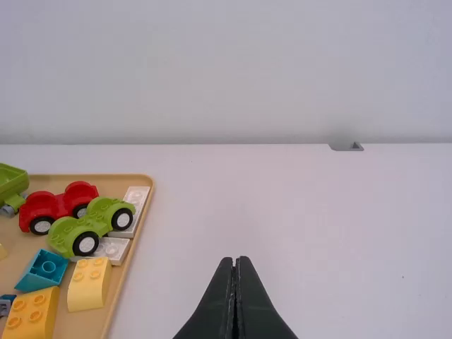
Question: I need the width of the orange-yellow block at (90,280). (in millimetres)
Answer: roughly 36 millimetres

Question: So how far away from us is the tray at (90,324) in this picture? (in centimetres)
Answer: I'd say 25.4 centimetres.

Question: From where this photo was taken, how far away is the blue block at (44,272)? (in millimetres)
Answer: Close to 277 millimetres.

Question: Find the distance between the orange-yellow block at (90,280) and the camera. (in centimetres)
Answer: The depth is 27.0 centimetres.

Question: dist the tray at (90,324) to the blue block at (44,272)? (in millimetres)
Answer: Roughly 74 millimetres in a straight line.

